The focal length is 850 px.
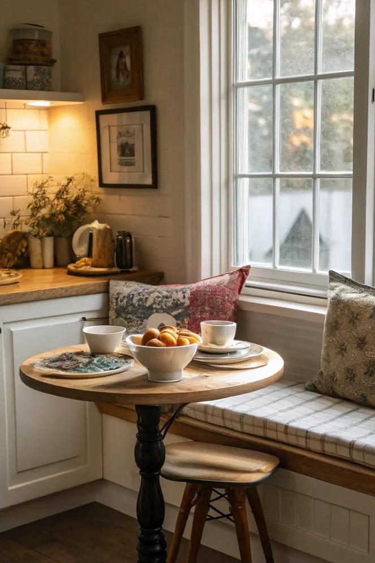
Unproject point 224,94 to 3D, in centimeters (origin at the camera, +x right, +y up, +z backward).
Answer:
(16, 79, -358)

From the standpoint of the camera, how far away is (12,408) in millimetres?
3344

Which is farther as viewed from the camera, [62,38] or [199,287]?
[62,38]

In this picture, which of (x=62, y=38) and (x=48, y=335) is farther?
(x=62, y=38)

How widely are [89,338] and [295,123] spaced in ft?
4.40

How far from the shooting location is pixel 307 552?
111 inches

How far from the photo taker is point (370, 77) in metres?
3.02

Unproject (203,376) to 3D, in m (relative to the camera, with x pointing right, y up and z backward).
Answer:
(0.04, -0.27, -2.37)

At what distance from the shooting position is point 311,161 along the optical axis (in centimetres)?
330

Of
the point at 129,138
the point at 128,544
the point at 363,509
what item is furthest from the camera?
the point at 129,138

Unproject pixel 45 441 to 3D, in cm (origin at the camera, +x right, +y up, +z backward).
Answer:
(-58, -66, -347)

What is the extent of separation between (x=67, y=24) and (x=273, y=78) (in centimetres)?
126

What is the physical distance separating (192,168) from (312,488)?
1.47 meters

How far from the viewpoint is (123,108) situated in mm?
3861

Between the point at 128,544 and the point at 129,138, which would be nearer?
the point at 128,544

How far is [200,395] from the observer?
7.27 feet

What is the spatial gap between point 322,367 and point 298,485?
1.47 ft

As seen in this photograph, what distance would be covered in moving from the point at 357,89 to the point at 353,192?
0.37 meters

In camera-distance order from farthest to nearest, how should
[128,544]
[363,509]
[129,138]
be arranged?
[129,138], [128,544], [363,509]

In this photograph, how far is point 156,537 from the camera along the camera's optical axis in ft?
8.44

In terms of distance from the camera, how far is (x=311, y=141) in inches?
130

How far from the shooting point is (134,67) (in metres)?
3.76

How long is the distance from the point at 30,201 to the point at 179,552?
185 centimetres
